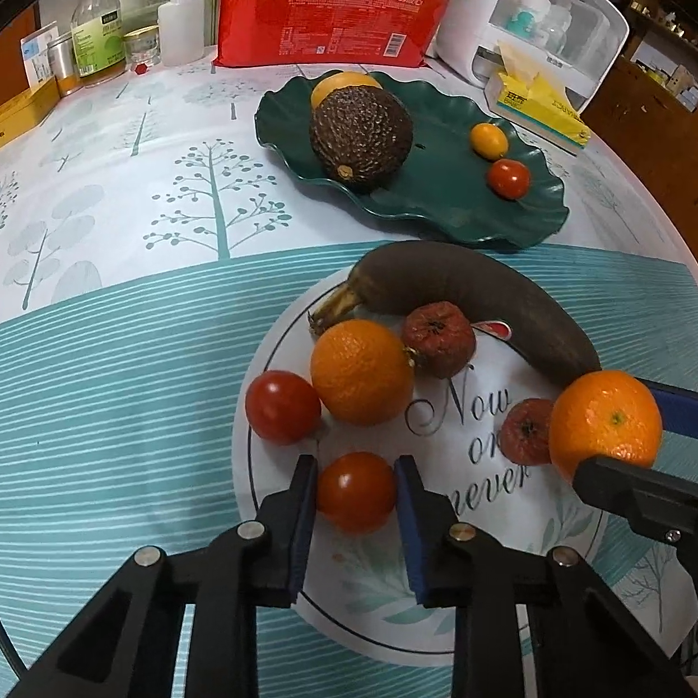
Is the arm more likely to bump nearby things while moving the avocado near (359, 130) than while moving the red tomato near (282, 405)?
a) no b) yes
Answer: b)
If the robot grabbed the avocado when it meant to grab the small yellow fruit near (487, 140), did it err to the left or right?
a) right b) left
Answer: b)
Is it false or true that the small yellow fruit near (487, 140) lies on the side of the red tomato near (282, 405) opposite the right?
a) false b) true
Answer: a)
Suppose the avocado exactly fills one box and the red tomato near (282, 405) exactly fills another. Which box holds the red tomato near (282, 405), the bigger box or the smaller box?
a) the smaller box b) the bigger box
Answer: a)
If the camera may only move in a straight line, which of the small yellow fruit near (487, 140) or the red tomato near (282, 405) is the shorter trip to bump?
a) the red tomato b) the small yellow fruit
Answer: a)
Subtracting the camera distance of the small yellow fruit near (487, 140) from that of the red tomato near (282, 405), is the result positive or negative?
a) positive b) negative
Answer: b)
